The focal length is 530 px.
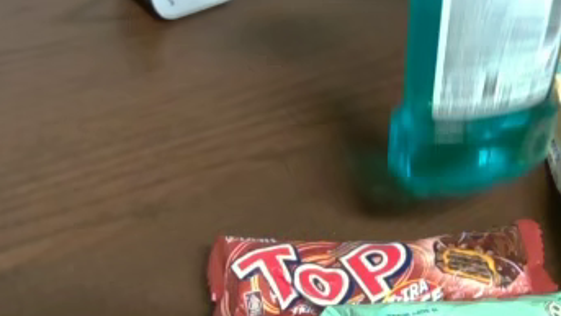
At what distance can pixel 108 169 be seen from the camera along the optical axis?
1.075ft

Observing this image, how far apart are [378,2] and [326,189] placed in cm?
24.3

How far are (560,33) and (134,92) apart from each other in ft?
0.90

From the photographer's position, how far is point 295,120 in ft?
1.20

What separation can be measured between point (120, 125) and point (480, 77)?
0.23m

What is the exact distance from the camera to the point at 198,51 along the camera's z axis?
426mm

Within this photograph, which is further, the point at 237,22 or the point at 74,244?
the point at 237,22

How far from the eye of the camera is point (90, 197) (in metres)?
0.31

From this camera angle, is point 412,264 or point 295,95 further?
point 295,95

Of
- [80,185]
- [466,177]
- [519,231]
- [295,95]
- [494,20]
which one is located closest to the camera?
[494,20]

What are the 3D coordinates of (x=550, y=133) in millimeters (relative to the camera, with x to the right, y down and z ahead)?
(131, -12, 258)

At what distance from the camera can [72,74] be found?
402 mm

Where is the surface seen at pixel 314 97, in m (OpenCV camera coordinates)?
(0.024, -0.042, 0.385)

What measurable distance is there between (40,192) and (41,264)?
0.05 m

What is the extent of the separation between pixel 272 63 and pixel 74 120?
15.0 cm

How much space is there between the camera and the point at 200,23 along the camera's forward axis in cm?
45.7

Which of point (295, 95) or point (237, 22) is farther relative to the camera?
point (237, 22)

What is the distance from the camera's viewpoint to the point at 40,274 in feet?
0.89

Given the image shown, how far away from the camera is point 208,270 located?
0.27 m

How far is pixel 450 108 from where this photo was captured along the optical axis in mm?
230

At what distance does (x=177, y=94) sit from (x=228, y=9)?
12.7cm

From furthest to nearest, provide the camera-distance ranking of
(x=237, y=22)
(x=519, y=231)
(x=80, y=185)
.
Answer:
(x=237, y=22) → (x=80, y=185) → (x=519, y=231)

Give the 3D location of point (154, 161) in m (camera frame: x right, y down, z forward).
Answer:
(-0.079, 0.003, 0.334)
